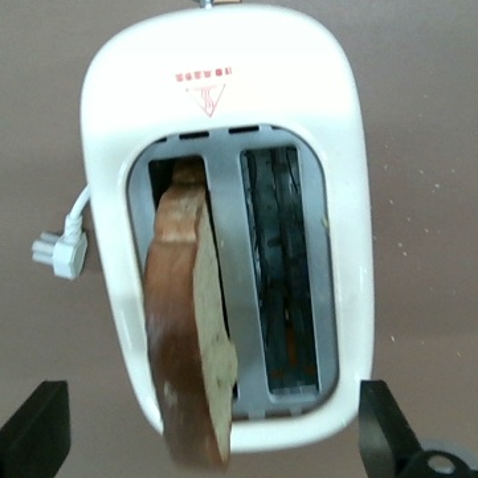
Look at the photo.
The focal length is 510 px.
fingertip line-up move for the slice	Left 1cm / up 1cm
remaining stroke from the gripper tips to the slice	1cm
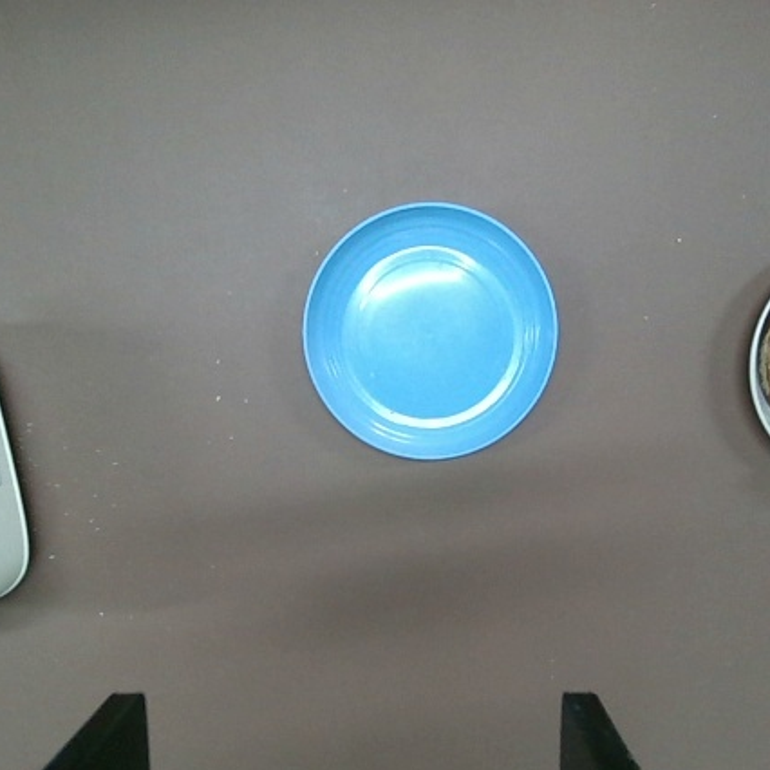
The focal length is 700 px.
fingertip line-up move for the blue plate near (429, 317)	Right 3cm / up 13cm
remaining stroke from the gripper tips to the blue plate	41cm
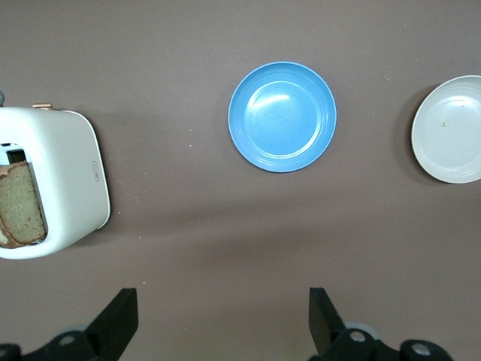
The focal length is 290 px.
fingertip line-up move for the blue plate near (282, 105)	Right 8cm / up 17cm
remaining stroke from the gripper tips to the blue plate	40cm
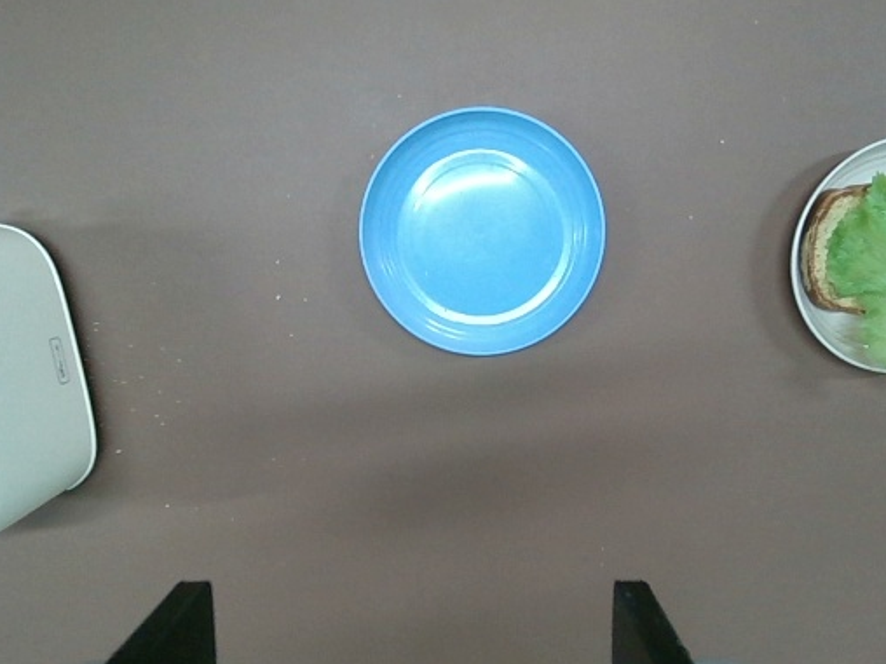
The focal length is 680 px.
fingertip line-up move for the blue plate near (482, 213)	Right 3cm / up 13cm
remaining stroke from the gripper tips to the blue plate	41cm
